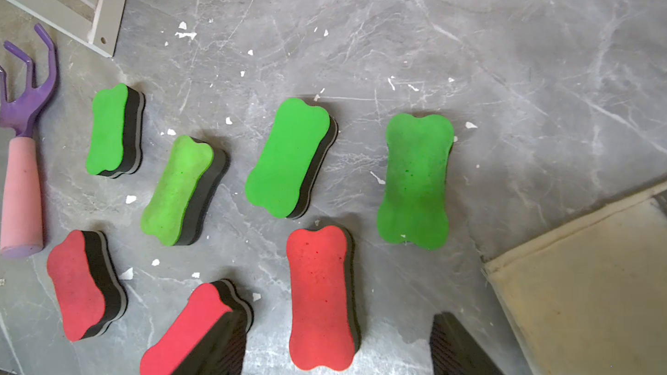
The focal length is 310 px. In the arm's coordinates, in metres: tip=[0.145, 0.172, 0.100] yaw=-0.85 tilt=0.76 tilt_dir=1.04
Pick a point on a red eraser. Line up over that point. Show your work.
Red eraser: pixel (324, 341)
Spot straight below the gripper: (380, 286)
Gap right in the image ≈ -0.028 m
Gap up in the image ≈ -0.026 m
Image right, in the arm's axes = (cos(yaw), sin(yaw)) = (cos(-0.85), sin(-0.85)) = (0.660, -0.751)
Image up, in the arm's axes = (-sin(yaw), cos(yaw)) = (0.751, 0.660)
Move = gap right · image right + gap up · image up = -0.028 · (0.660, -0.751) + (-0.026) · (0.751, 0.660) = (-0.038, 0.004) m
New position = tip + move = (0.145, 0.172) + (-0.038, 0.004) = (0.107, 0.176) m
Length of the move = √((-0.038)² + 0.004²) = 0.038 m
Lined up before moving (within 0.02 m)? 0.038 ≥ 0.02, so no
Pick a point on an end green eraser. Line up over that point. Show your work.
End green eraser: pixel (118, 103)
Spot straight below the gripper: (380, 286)
Gap right in the image ≈ -0.212 m
Gap up in the image ≈ 0.125 m
Image right, in the arm's axes = (cos(yaw), sin(yaw)) = (cos(-0.85), sin(-0.85)) = (0.660, -0.751)
Image up, in the arm's axes = (-sin(yaw), cos(yaw)) = (0.751, 0.660)
Move = gap right · image right + gap up · image up = -0.212 · (0.660, -0.751) + 0.125 · (0.751, 0.660) = (-0.046, 0.242) m
New position = tip + move = (0.145, 0.172) + (-0.046, 0.242) = (0.099, 0.414) m
Length of the move = √((-0.046)² + 0.242²) = 0.246 m
Lined up before moving (within 0.02 m)? 0.246 ≥ 0.02, so no
